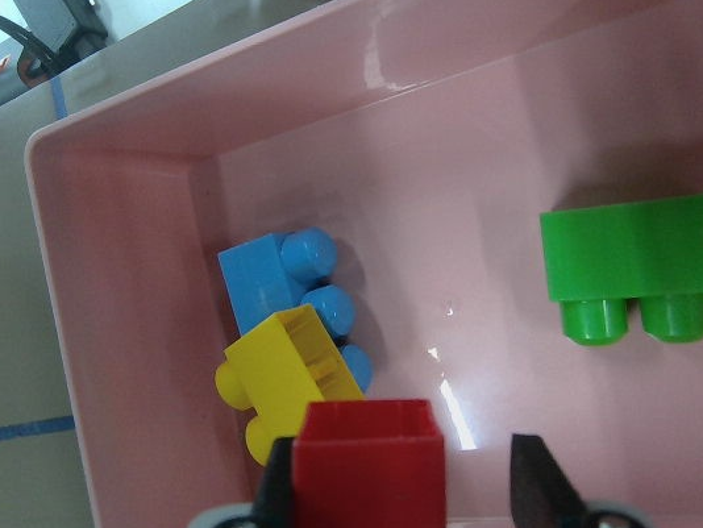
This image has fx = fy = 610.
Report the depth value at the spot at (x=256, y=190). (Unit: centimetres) 35.3 cm
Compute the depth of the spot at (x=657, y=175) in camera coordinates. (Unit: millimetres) 261 mm
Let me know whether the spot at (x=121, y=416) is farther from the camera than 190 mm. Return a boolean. true
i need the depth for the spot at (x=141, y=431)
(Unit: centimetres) 31.9 cm
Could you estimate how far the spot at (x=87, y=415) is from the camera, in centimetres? 29.5 cm
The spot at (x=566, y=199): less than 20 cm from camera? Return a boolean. false
